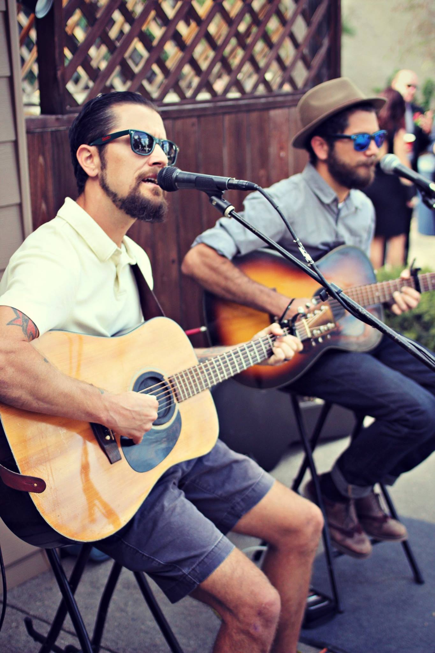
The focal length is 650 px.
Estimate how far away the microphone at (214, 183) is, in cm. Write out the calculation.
Edge pixels: (156, 178), (258, 187)
Actual size across the view ≈ 23.8 cm
Apparent size = √((258 − 156)² + (187 − 178)²) = 102 px
Distance from the camera = focal length × actual size / apparent size = 650 × 23.8 / 102 = 151.7 cm
